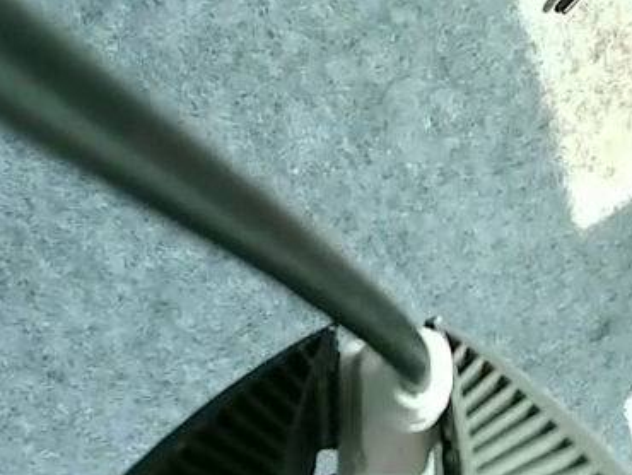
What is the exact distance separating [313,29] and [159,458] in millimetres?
186

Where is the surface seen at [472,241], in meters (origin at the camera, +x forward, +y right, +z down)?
(0.334, 0.069, 0.002)

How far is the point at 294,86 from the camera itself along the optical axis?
263 millimetres

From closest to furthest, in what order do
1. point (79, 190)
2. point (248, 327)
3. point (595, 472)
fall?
point (595, 472), point (79, 190), point (248, 327)

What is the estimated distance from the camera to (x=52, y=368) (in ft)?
0.897

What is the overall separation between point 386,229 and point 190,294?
0.081 m

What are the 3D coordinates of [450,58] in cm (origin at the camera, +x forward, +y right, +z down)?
(28.5, 5.0, -6.7)

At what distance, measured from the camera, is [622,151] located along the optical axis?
13.70 inches

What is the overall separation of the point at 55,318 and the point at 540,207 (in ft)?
0.679

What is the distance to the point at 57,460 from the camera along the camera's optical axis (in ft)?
0.958

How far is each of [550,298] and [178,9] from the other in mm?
231

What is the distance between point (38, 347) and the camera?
10.53 inches

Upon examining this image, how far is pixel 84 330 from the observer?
272 millimetres

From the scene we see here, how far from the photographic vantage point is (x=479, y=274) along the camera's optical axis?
1.130 ft

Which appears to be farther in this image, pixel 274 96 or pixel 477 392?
pixel 274 96

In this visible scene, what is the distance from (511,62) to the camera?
0.298 metres

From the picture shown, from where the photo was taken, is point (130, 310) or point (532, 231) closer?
point (130, 310)

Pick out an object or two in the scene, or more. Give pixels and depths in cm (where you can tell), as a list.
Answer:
- black cable (108, 113)
- carpet (53, 328): 26.7 cm
